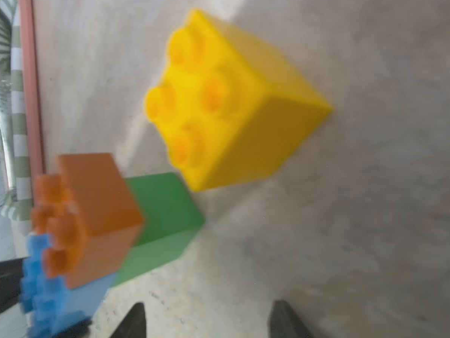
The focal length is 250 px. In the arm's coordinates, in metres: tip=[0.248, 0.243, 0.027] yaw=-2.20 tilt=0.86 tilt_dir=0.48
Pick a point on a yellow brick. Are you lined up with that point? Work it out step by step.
Yellow brick: at (234, 108)
Going straight down, the gripper lands at: (243, 289)
Gap right in the picture ≈ 0.028 m (measured parallel to the ground, though from here the point appears left of the landing spot)
Gap up in the picture ≈ 0.066 m
Picture right, in the arm's axes = (cos(yaw), sin(yaw)) = (cos(-2.20), sin(-2.20)) = (-0.589, -0.808)
Picture up, in the arm's axes = (-sin(yaw), cos(yaw)) = (0.808, -0.589)
Move = gap right × picture right + gap up × picture up = 0.028 × (-0.589, -0.808) + 0.066 × (0.808, -0.589) = (0.037, -0.061) m
Goal = tip + move = (0.248, 0.243) + (0.037, -0.061) = (0.285, 0.182) m
Length of the move = √(0.037² + (-0.061)²) = 0.071 m
Lined up (within 0.02 m)? 0.071 ≥ 0.02, so no
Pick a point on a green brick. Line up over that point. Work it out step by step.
Green brick: at (173, 217)
Going straight down, the gripper lands at: (243, 289)
Gap right in the picture ≈ -0.026 m
Gap up in the picture ≈ 0.027 m
Picture right, in the arm's axes = (cos(yaw), sin(yaw)) = (cos(-2.20), sin(-2.20)) = (-0.589, -0.808)
Picture up, in the arm's axes = (-sin(yaw), cos(yaw)) = (0.808, -0.589)
Move = gap right × picture right + gap up × picture up = -0.026 × (-0.589, -0.808) + 0.027 × (0.808, -0.589) = (0.037, 0.005) m
Goal = tip + move = (0.248, 0.243) + (0.037, 0.005) = (0.285, 0.248) m
Length of the move = √(0.037² + 0.005²) = 0.037 m
Lined up before the move (within 0.02 m)? 0.037 ≥ 0.02, so no
